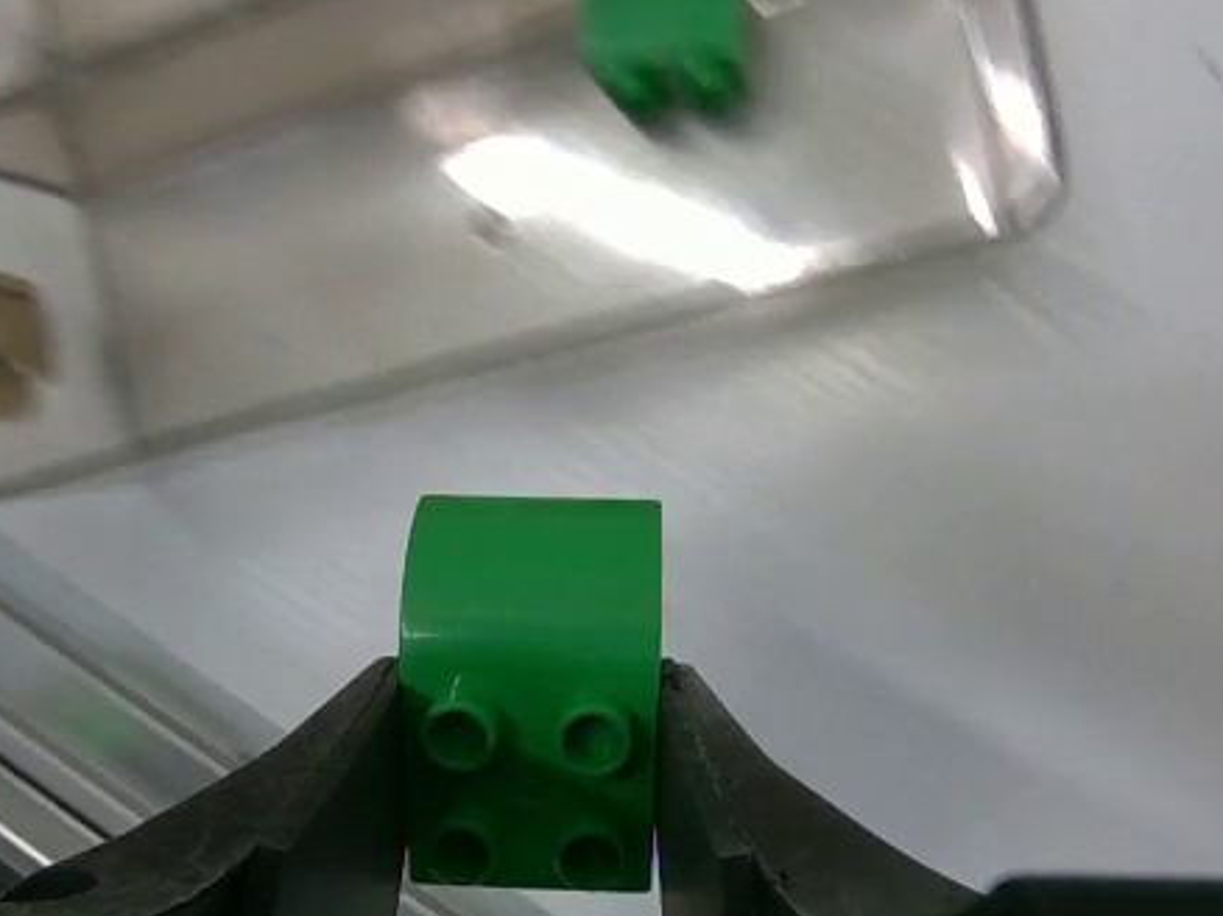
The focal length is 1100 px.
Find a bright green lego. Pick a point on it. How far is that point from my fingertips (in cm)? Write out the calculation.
Where the fingertips would meet: pixel (531, 688), depth ≈ 14.9 cm
Bright green lego: pixel (529, 596), depth ≈ 12.8 cm
Forward = object depth − fingertip depth = 12.8 − 14.9 = -2.1 cm
Right of the fingertips ≈ 0.1 cm
Down from the fingertips ≈ -1.3 cm
Total distance = √(forward² + right² + down²) = √((-2.1)² + 0.1² + (-1.3)²) = 2.5 cm
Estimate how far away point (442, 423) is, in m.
0.27
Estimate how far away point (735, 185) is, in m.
0.24
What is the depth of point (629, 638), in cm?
12.6
